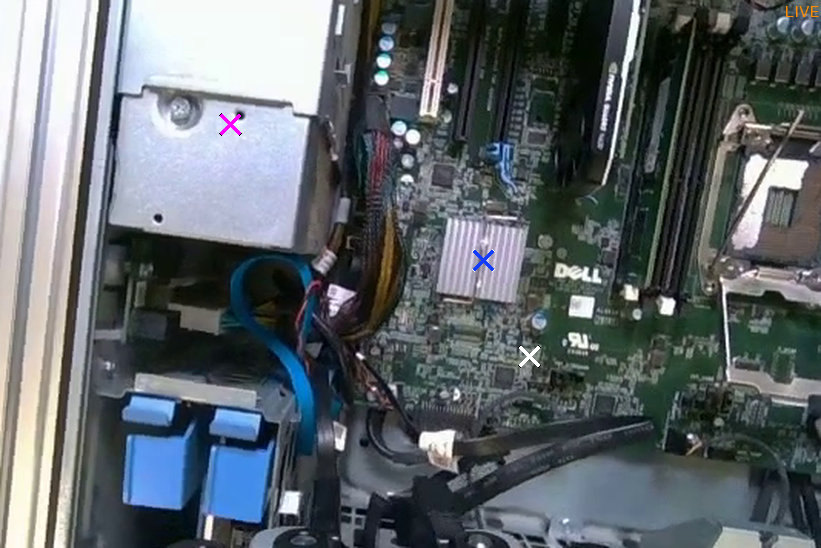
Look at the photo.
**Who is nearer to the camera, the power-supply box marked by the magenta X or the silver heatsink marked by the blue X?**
The power-supply box is closer.

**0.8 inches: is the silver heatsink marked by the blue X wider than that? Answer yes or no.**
Yes

